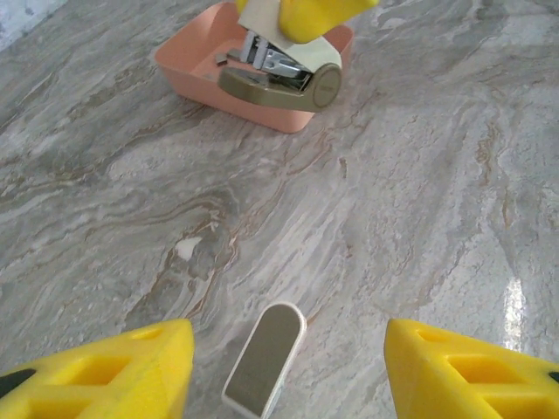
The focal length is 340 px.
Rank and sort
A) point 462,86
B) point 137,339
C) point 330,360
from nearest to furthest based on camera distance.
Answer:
point 137,339 → point 330,360 → point 462,86

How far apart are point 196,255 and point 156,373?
0.204m

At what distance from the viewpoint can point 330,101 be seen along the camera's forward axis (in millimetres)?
182

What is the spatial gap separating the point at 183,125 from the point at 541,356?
34.8cm

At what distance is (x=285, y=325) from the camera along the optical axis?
0.194 meters

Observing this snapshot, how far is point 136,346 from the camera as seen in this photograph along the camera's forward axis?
0.074m

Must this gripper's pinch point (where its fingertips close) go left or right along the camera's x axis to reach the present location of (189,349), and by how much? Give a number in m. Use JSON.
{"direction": "left", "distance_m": 0.026}

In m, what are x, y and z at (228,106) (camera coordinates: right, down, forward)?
(-0.055, -0.104, 0.342)

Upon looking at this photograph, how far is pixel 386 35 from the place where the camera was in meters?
0.405

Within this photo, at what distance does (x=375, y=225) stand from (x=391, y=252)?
0.083 feet

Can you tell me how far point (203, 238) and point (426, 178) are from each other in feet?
0.630

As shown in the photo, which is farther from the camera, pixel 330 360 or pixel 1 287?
pixel 1 287

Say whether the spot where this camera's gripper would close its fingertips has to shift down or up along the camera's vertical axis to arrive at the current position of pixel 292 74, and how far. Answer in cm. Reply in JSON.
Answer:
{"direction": "up", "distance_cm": 9.9}

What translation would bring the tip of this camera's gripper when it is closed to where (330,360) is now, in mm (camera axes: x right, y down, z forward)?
(29, 61, 125)

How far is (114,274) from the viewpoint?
10.53 inches

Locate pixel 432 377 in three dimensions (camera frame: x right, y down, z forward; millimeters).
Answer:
(28, 32, 64)

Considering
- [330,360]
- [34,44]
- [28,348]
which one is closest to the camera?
[330,360]

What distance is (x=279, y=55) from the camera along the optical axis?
0.149m

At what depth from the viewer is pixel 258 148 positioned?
1.067 feet

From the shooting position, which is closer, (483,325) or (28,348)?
(483,325)

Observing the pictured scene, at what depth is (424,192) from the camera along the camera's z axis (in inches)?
11.03

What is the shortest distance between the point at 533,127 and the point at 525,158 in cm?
4.1

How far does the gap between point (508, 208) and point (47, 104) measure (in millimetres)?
489

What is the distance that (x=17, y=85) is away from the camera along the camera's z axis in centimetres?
42.7

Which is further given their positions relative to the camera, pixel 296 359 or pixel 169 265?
pixel 169 265

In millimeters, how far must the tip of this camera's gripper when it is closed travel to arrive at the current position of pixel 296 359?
142

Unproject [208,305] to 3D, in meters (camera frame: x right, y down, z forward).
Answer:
(-0.054, 0.069, 0.247)
